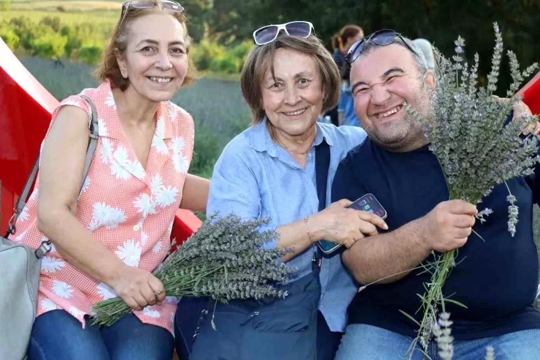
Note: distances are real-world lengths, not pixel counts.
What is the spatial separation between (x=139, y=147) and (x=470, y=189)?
1377mm

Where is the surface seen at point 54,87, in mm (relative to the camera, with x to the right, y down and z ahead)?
(-1893, -814, 6385)

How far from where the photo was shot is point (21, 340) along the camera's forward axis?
2.72 m

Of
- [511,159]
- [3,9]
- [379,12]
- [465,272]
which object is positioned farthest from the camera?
[379,12]

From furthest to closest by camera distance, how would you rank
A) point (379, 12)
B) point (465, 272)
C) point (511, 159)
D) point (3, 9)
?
point (379, 12), point (3, 9), point (465, 272), point (511, 159)

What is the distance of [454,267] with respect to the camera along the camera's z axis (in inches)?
105

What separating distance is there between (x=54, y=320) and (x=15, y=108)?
1069mm

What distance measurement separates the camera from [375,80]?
2.87 m

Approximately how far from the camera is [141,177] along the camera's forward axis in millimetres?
2916

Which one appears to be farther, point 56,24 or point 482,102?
point 56,24

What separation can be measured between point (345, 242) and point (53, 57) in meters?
4.40

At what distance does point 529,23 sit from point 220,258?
1072 centimetres

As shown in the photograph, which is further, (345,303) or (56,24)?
(56,24)

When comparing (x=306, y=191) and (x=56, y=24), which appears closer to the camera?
(x=306, y=191)

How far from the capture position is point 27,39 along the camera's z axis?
6124 millimetres

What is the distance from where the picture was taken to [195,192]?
10.6ft

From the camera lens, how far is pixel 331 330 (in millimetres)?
2914

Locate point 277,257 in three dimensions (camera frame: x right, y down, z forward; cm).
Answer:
(3, 28, 263)

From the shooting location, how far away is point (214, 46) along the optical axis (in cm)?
845

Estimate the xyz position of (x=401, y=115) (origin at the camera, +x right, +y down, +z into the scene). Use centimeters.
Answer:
(51, -25, 281)

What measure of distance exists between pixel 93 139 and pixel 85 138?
32mm

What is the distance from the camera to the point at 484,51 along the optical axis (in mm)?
12458

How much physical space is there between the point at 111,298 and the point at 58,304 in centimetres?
21
